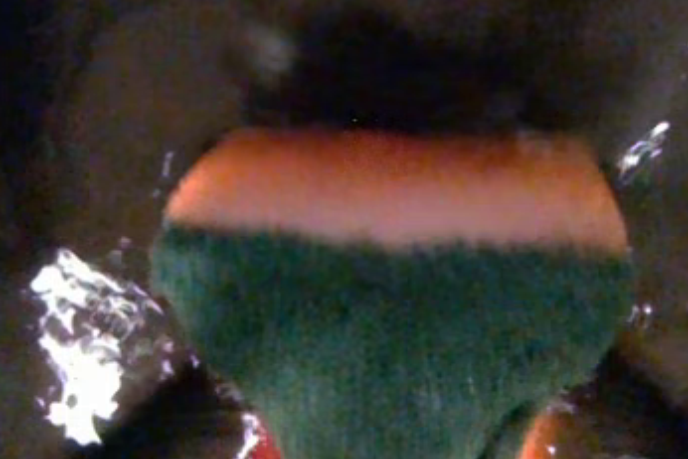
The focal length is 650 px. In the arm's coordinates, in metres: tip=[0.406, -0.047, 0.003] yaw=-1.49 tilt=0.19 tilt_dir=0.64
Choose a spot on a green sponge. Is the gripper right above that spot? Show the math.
Green sponge: pixel (396, 354)
Spot straight below the gripper: (405, 378)
Error right in the picture: about 0.001 m
Error up in the picture: about 0.018 m
Picture right, in the arm's axes = (cos(yaw), sin(yaw)) = (cos(-1.49), sin(-1.49)) = (0.081, -0.997)
Picture up, in the arm's axes = (-sin(yaw), cos(yaw)) = (0.997, 0.081)
Move = error right * picture right + error up * picture up = 0.001 * (0.081, -0.997) + 0.018 * (0.997, 0.081) = (0.018, 0.000) m
Goal = tip + move = (0.406, -0.047) + (0.018, 0.000) = (0.424, -0.047) m
Length of the move = sqrt(0.018^2 + 0.000^2) = 0.018 m
Lined up (within 0.02 m)? 0.018 < 0.02, so yes
